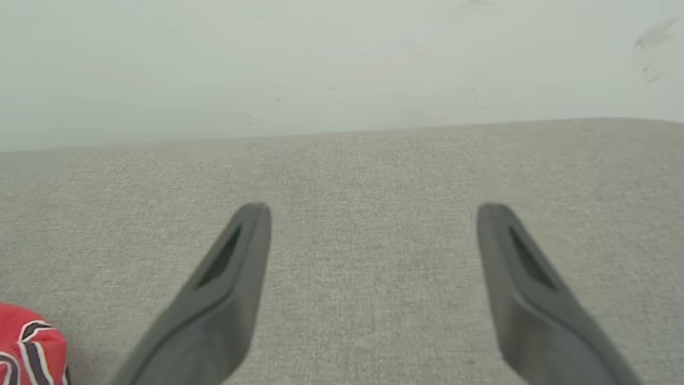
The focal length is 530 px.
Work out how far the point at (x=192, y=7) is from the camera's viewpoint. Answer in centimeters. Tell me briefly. Measured from the camera, the point at (x=192, y=7) is 56.5 cm away.
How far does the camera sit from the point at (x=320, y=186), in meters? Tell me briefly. The distance between the lens and the point at (x=320, y=186) is 0.377 m.
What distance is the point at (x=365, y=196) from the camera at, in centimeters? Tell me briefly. In camera coordinates, the point at (x=365, y=196) has a depth of 36.3 cm.
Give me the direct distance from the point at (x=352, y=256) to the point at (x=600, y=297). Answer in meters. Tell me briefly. As the crow flies, the point at (x=352, y=256) to the point at (x=600, y=297) is 0.139 m.
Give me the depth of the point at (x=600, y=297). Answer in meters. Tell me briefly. The depth of the point at (x=600, y=297) is 0.272 m.
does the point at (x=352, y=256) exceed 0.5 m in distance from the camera No.
